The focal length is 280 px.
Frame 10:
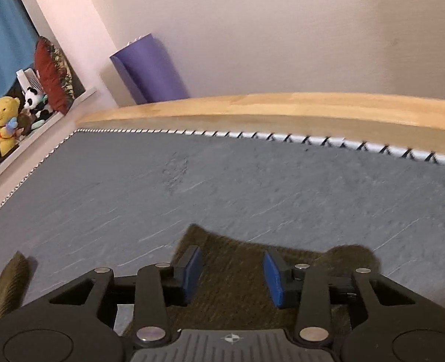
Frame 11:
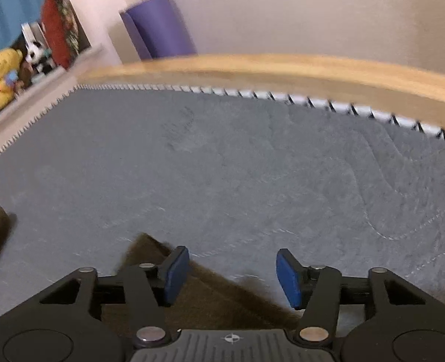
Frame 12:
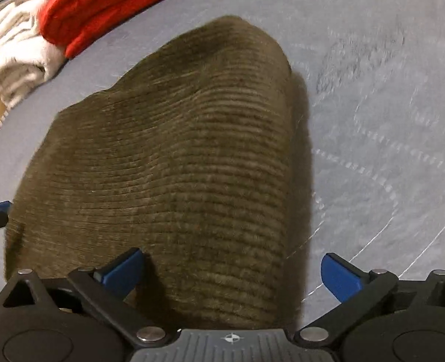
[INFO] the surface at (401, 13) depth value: 25.1 centimeters
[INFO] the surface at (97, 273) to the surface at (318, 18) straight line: 38.0 centimeters
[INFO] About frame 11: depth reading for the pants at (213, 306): 19.7 centimeters
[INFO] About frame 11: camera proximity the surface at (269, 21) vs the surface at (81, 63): the surface at (269, 21)
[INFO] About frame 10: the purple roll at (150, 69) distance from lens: 92.6 centimeters
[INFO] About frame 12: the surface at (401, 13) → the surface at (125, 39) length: 64.7 centimeters
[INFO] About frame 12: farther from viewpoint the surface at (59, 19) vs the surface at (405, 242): the surface at (59, 19)
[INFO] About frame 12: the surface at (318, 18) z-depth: 31.2 centimeters
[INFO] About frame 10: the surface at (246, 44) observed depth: 74.5 centimeters
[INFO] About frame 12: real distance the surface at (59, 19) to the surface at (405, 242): 106.7 centimeters
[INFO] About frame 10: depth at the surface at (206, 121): 54.1 centimeters
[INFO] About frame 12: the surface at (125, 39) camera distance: 64.4 centimeters
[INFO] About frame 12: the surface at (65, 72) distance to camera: 83.1 centimeters
